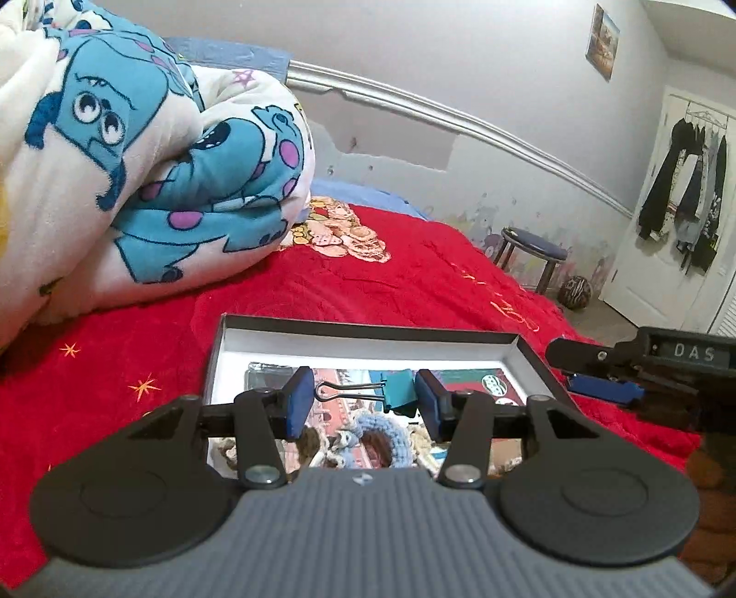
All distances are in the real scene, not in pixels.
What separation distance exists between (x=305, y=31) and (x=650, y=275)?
286.6 cm

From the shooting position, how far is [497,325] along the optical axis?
1.427 feet

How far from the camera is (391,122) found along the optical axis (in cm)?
115.3

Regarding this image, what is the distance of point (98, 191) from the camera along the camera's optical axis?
0.19 metres

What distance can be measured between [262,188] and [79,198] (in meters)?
0.21

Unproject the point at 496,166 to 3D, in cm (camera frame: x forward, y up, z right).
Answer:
(142.3, 57.9, 61.1)

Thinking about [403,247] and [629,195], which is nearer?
[403,247]

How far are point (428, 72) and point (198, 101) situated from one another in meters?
1.02

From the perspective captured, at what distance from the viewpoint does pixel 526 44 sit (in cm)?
113.9

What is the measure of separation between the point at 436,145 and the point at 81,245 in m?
1.31

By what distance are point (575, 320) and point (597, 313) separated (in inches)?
19.17

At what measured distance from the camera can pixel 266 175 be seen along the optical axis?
356 millimetres

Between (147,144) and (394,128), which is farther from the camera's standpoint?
(394,128)

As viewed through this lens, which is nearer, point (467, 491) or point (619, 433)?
point (467, 491)

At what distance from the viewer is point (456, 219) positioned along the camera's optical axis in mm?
1490

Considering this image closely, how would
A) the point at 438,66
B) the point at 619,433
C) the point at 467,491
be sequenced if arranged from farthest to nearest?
the point at 438,66, the point at 619,433, the point at 467,491

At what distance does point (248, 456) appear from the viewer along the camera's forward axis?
0.217 feet

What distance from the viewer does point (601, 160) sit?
170.2 cm

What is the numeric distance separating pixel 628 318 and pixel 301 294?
9.687 ft

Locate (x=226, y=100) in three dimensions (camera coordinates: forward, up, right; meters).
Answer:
(0.378, 0.254, -0.183)

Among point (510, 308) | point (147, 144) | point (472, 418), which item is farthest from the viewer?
point (510, 308)

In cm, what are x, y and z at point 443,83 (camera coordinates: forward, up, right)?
(113.6, 81.5, 31.2)

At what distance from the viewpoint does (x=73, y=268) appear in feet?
0.66
